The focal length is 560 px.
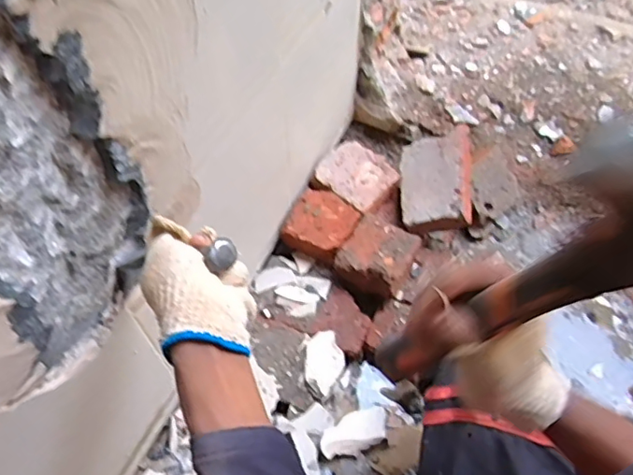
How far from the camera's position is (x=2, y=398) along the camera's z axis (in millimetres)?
449

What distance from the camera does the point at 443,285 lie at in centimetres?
33.3

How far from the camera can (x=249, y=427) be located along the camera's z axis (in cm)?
37.3

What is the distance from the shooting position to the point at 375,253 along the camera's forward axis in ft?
2.81

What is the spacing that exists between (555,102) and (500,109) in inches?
4.57

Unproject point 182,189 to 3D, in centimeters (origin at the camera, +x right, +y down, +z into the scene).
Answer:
(-13.6, -4.9, 57.5)

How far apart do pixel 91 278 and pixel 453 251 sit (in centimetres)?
63.3

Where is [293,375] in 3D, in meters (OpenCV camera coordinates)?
(-0.033, 0.200, 0.809)

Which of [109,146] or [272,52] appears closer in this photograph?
[109,146]

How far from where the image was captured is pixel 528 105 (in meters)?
1.10

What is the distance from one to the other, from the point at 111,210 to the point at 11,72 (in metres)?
0.17

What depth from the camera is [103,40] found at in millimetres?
402

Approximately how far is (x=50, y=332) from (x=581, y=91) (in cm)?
107.4

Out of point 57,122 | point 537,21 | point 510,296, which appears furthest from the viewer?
point 537,21

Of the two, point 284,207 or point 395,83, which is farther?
point 395,83

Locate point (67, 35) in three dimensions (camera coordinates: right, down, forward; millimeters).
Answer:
(-164, -134, 375)

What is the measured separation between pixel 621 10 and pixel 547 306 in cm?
129.9

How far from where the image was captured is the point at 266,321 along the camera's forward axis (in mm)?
855

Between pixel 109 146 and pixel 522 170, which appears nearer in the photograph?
pixel 109 146

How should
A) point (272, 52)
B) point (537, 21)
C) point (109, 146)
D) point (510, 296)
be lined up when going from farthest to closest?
point (537, 21), point (272, 52), point (109, 146), point (510, 296)

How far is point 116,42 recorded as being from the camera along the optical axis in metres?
0.41

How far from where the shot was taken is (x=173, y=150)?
1.742ft

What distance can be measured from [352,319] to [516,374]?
54.4cm
